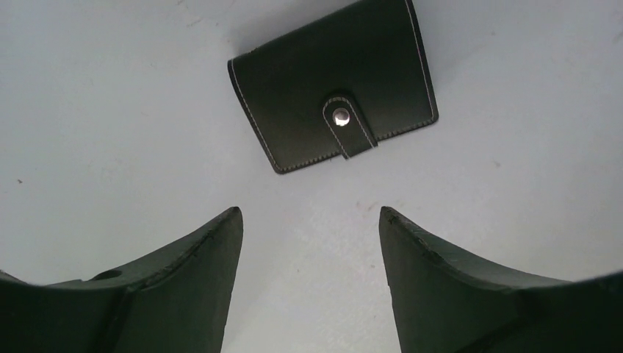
in the picture how much farther away pixel (102,106) is than pixel (111,278)
Use a full sentence.
Answer:
Seen from the camera, pixel (102,106) lies further off than pixel (111,278) by about 14.1cm.
i need the depth for pixel (452,170)
Use a full sentence.
Answer:
Pixel (452,170) lies at roughly 21.5cm from the camera.
Find the distance between pixel (267,228) and the camera. Use a full sentence.
Answer:
In camera coordinates, pixel (267,228) has a depth of 24.5cm.
How far does pixel (364,201) lie from the point of view of this shot? Use a full sentence.
Answer:
Pixel (364,201) is at a depth of 22.9cm.
So how far away from us is pixel (76,272) in this picture? Use a full sentence.
Answer:
Relative to the camera, pixel (76,272) sits at a depth of 27.7cm.
How far is pixel (91,193) from me, looking through this camera? Use a full sentence.
Answer:
The depth of pixel (91,193) is 24.2cm.
Measure the straight-line distance from pixel (111,278) to pixel (102,106). Use a full sentence.
Answer:
distance from pixel (111,278) to pixel (102,106) is roughly 18.5cm
How far off is pixel (364,201) from pixel (267,228)? Use a full sentence.
Answer:
The real-world distance between pixel (267,228) and pixel (364,201) is approximately 7.8cm.
